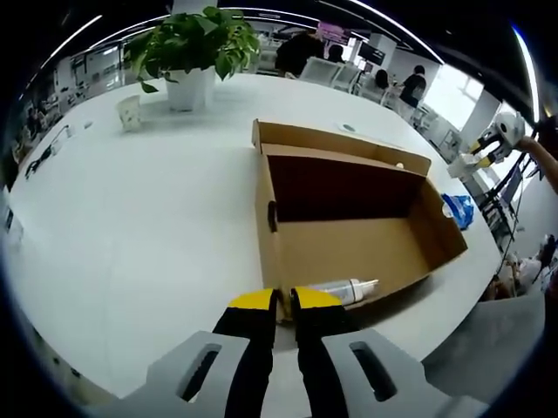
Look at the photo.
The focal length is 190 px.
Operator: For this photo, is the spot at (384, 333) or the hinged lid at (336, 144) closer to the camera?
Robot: the spot at (384, 333)
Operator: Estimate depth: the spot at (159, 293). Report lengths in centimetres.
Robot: about 15.1 cm
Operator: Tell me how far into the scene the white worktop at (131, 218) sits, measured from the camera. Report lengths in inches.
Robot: about 7.6 in
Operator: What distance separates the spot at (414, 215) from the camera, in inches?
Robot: about 11.3 in
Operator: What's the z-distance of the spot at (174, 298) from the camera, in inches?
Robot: about 6.1 in
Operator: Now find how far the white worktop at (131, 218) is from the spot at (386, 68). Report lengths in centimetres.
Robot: about 751.4 cm
